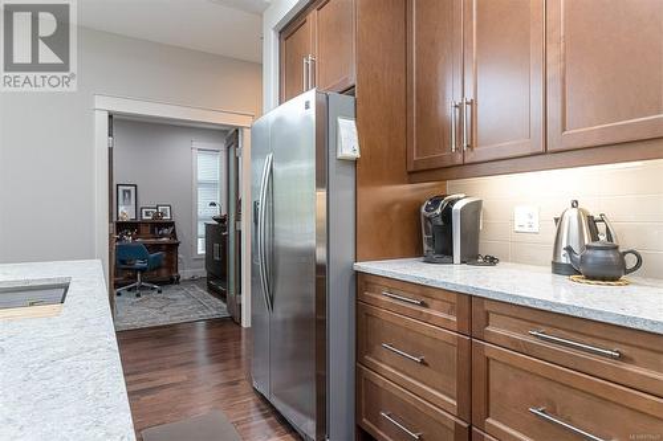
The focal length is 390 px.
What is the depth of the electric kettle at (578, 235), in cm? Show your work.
Edge pixels: (574, 199), (574, 274)
Physical span ≈ 29.0 cm
Apparent span = 274 - 199 = 75 px
Distance = focal length × physical span / apparent span = 390 × 29.0 / 75 = 150.8 cm
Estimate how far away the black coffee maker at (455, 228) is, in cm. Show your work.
Edge pixels: (453, 194), (453, 263)
Physical span ≈ 33.3 cm
Apparent span = 263 - 194 = 69 px
Distance = focal length × physical span / apparent span = 390 × 33.3 / 69 = 188.2 cm
